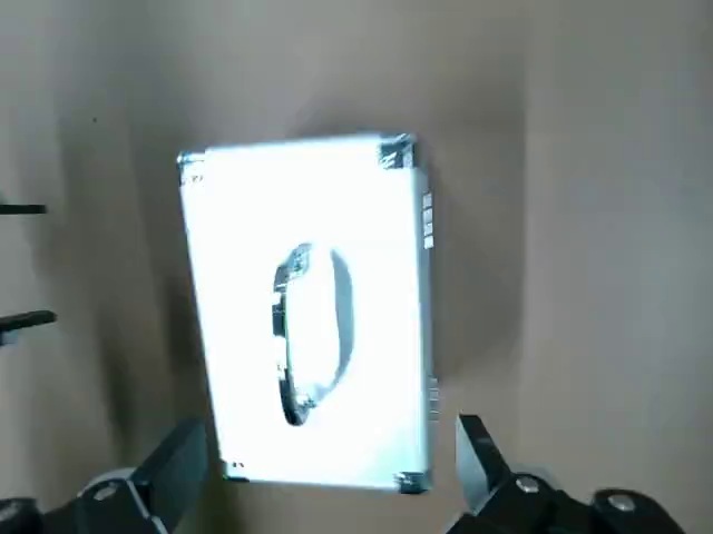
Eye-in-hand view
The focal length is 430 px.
How far is the spot at (146, 68) from where the picture was taken?
(a) 890mm (b) 430mm
(b)

How far is the spot at (604, 366) from where the picture was taken?
(a) 413mm (b) 728mm
(a)

How far is the spot at (103, 48) from where the picture was taken?
(a) 434mm (b) 642mm
(a)

